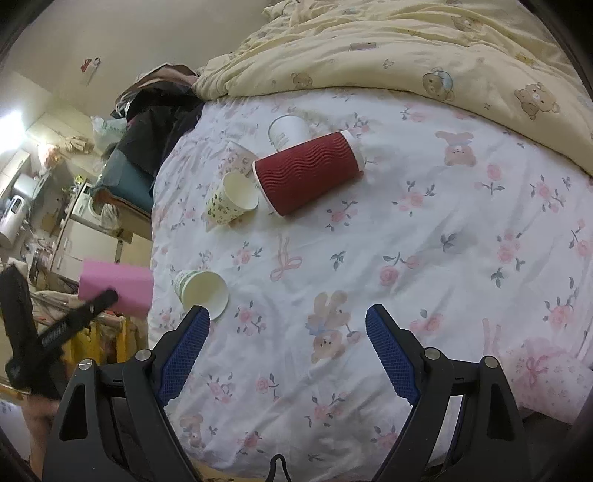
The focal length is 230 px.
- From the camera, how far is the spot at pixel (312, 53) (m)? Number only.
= 0.340
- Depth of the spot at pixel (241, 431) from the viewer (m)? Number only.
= 0.210
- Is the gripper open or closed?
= The gripper at the bottom of the view is open.
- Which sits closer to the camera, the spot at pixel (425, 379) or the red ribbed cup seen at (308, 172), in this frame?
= spot at pixel (425, 379)
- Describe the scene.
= Several cups lie on a bed covered with a white sheet printed with pink flowers and bears, with a yellowish blanket at the far end. An open gripper with blue pads reaches in from the bottom, and another black gripper holds something pink on the left. A cluttered room is visible in the background.
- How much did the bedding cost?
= The photo can't tell.
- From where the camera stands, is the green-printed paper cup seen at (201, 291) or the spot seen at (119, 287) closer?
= spot seen at (119, 287)
